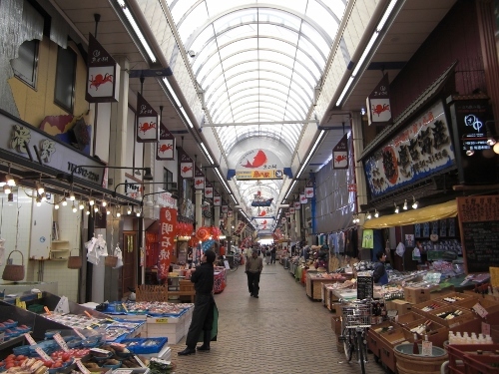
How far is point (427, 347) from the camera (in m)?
4.345
